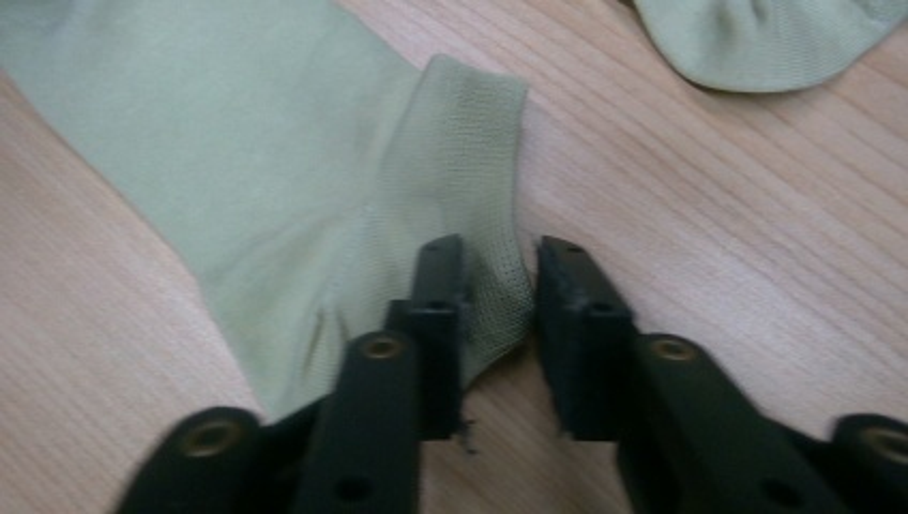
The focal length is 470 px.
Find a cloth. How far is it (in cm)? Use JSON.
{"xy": [742, 46], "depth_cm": 12.9}
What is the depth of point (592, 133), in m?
0.123
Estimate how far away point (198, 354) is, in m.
0.112
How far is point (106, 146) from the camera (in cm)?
12.4
